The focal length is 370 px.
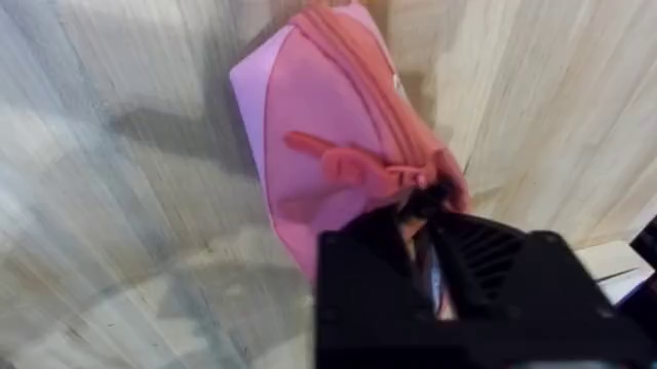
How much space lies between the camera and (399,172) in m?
0.17

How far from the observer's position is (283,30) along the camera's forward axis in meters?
0.16

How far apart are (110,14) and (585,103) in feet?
1.05

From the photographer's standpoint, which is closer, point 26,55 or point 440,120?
point 26,55

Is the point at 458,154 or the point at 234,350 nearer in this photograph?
the point at 458,154

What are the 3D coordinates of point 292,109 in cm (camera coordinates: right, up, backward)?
(-1.7, 4.0, -18.7)

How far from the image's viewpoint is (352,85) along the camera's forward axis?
0.17m

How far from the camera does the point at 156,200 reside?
238mm

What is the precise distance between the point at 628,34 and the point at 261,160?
260 millimetres

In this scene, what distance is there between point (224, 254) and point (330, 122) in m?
0.16

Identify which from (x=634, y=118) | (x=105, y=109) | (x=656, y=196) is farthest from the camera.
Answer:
(x=656, y=196)

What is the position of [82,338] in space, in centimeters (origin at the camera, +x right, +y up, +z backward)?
(-20.5, -12.7, -31.6)

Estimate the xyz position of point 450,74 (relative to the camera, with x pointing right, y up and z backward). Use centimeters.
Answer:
(7.8, 7.1, -23.4)

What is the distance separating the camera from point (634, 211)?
1.473 feet

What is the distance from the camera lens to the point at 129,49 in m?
0.17

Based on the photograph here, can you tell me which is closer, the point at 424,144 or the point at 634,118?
the point at 424,144

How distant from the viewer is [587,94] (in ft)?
0.93

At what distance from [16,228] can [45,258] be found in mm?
32

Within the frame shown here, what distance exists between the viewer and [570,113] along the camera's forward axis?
29.2 centimetres

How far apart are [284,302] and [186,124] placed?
0.22 meters

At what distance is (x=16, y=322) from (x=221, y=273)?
0.494 feet

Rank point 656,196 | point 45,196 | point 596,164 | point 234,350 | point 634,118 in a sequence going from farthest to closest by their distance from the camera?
point 656,196, point 234,350, point 596,164, point 634,118, point 45,196

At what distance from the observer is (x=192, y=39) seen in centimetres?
17.8
